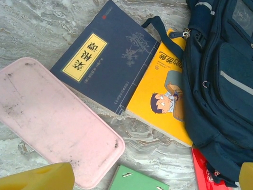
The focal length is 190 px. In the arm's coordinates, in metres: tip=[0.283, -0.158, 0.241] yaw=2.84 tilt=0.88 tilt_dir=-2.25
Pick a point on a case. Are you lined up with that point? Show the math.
Case: at (55, 117)
Where the gripper would land if it went straight down: (100, 172)
Offset right in the picture ≈ -0.068 m
Offset up in the picture ≈ 0.072 m
Picture right, in the arm's axes = (cos(yaw), sin(yaw)) = (cos(2.84), sin(2.84)) = (-0.955, 0.297)
Picture up, in the arm's axes = (-sin(yaw), cos(yaw)) = (-0.297, -0.955)
Move = offset right × picture right + offset up × picture up = -0.068 × (-0.955, 0.297) + 0.072 × (-0.297, -0.955) = (0.044, -0.089) m
Goal = tip + move = (0.283, -0.158) + (0.044, -0.089) = (0.327, -0.247) m
Distance to move = √(0.044² + (-0.089)²) = 0.099 m
Lined up (within 0.02 m)? 0.099 ≥ 0.02, so no
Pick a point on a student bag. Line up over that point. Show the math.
Student bag: at (237, 93)
Where the gripper would land if it went straight down: (100, 172)
Offset right in the picture ≈ 0.237 m
Offset up in the picture ≈ 0.142 m
Picture right, in the arm's axes = (cos(yaw), sin(yaw)) = (cos(2.84), sin(2.84)) = (-0.955, 0.297)
Picture up, in the arm's axes = (-sin(yaw), cos(yaw)) = (-0.297, -0.955)
Move = offset right × picture right + offset up × picture up = 0.237 × (-0.955, 0.297) + 0.142 × (-0.297, -0.955) = (-0.269, -0.065) m
Goal = tip + move = (0.283, -0.158) + (-0.269, -0.065) = (0.014, -0.223) m
Distance to move = √((-0.269)² + (-0.065)²) = 0.277 m
Already lined up (within 0.02 m)? 0.277 ≥ 0.02, so no
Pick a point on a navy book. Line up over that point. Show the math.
Navy book: at (106, 59)
Where the gripper would land if it went straight down: (100, 172)
Offset right in the picture ≈ -0.007 m, ignoring height (the point only appears right of the landing spot because of the viewpoint)
Offset up in the picture ≈ 0.190 m
Picture right, in the arm's axes = (cos(yaw), sin(yaw)) = (cos(2.84), sin(2.84)) = (-0.955, 0.297)
Picture up, in the arm's axes = (-sin(yaw), cos(yaw)) = (-0.297, -0.955)
Move = offset right × picture right + offset up × picture up = -0.007 × (-0.955, 0.297) + 0.190 × (-0.297, -0.955) = (-0.050, -0.184) m
Goal = tip + move = (0.283, -0.158) + (-0.050, -0.184) = (0.233, -0.342) m
Distance to move = √((-0.050)² + (-0.184)²) = 0.191 m
Already lined up (within 0.02 m)? 0.191 ≥ 0.02, so no
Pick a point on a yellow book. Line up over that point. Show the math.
Yellow book: at (155, 103)
Where the gripper would land if it went straight down: (100, 172)
Offset right in the picture ≈ 0.089 m
Offset up in the picture ≈ 0.120 m
Picture right, in the arm's axes = (cos(yaw), sin(yaw)) = (cos(2.84), sin(2.84)) = (-0.955, 0.297)
Picture up, in the arm's axes = (-sin(yaw), cos(yaw)) = (-0.297, -0.955)
Move = offset right × picture right + offset up × picture up = 0.089 × (-0.955, 0.297) + 0.120 × (-0.297, -0.955) = (-0.121, -0.088) m
Goal = tip + move = (0.283, -0.158) + (-0.121, -0.088) = (0.162, -0.246) m
Distance to move = √((-0.121)² + (-0.088)²) = 0.150 m
Already lined up (within 0.02 m)? 0.150 ≥ 0.02, so no
